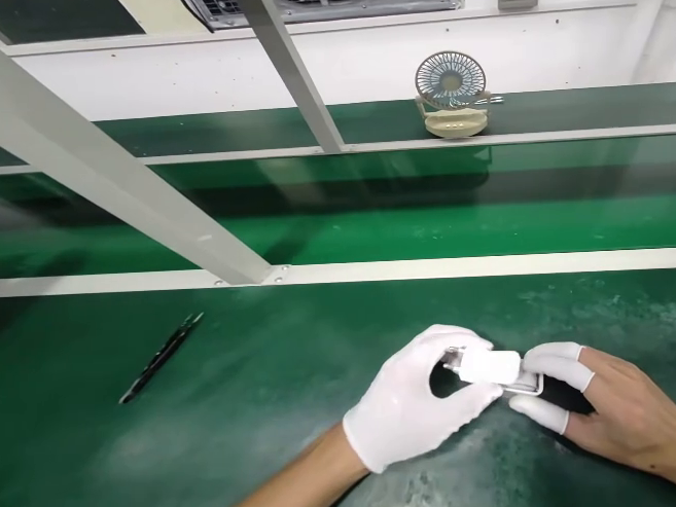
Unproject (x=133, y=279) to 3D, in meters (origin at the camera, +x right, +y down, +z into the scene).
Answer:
(-0.270, 0.040, 0.612)

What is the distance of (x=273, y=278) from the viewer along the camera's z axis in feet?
1.73

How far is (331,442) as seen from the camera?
0.30m

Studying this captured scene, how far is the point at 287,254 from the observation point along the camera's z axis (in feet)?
1.86

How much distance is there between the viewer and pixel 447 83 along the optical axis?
59.3 cm

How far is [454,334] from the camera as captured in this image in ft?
0.93

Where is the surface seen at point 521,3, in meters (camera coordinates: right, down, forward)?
(0.866, -1.705, 1.249)

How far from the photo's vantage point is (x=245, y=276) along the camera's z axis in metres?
0.51

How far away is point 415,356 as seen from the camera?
279mm

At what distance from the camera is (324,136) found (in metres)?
0.73

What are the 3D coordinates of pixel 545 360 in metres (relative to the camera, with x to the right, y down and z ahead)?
(0.161, 0.117, 0.237)

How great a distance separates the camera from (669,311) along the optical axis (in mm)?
275
